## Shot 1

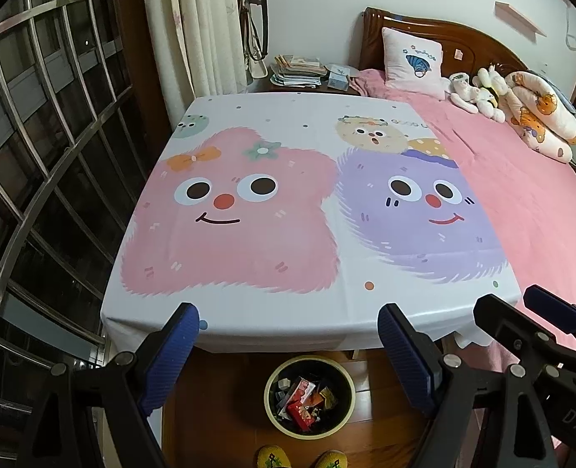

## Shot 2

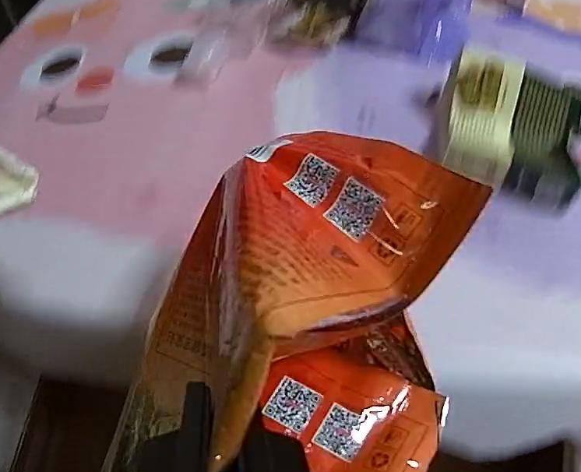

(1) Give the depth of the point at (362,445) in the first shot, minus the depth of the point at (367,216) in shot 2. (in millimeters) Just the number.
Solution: 530
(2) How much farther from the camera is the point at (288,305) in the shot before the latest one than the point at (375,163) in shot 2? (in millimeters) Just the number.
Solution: 178
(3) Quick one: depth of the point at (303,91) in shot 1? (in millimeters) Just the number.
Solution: 1114
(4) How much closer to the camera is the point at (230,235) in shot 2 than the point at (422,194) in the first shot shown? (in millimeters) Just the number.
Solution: 303
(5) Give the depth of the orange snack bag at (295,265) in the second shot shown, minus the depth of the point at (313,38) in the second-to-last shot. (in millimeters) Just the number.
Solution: -1066
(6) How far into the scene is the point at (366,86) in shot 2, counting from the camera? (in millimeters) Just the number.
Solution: 337
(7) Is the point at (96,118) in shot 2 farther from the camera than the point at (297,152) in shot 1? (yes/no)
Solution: no
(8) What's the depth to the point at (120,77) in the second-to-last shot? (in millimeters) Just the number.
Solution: 573
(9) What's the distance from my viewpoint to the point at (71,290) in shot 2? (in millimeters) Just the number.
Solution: 248
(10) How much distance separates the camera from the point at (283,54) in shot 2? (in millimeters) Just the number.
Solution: 365
